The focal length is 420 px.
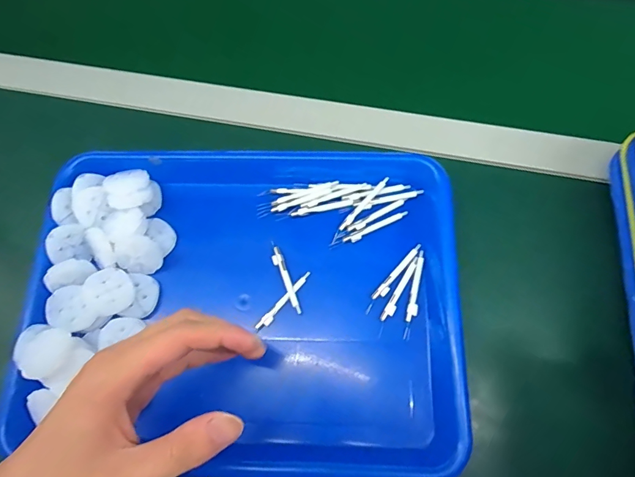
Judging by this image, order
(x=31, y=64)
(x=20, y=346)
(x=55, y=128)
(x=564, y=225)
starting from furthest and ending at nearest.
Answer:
(x=31, y=64), (x=55, y=128), (x=564, y=225), (x=20, y=346)

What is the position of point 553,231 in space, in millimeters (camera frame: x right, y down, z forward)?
(201, -6, 361)

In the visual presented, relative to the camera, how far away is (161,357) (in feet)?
0.72

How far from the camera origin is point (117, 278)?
1.095 ft

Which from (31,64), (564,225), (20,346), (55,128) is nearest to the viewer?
(20,346)

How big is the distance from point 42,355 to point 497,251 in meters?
0.37

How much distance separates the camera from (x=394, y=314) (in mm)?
332

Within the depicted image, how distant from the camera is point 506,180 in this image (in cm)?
37.4

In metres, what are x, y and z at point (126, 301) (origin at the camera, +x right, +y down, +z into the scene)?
(-0.151, 0.050, 0.329)

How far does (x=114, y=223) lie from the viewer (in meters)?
0.35

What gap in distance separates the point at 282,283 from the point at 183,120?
0.664 feet

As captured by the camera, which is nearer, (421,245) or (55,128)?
(421,245)

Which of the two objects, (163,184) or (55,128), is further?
(55,128)

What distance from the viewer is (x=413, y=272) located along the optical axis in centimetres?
34.4

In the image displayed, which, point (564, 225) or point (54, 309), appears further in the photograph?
point (564, 225)

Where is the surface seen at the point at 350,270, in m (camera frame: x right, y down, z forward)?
(0.027, 0.026, 0.346)

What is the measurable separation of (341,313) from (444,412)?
103mm

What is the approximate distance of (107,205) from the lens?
359mm

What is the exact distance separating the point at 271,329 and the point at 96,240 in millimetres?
160

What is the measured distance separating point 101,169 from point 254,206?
0.14 meters

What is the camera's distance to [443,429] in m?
0.29

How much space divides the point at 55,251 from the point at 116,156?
0.310ft

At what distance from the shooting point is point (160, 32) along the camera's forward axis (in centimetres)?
111.5
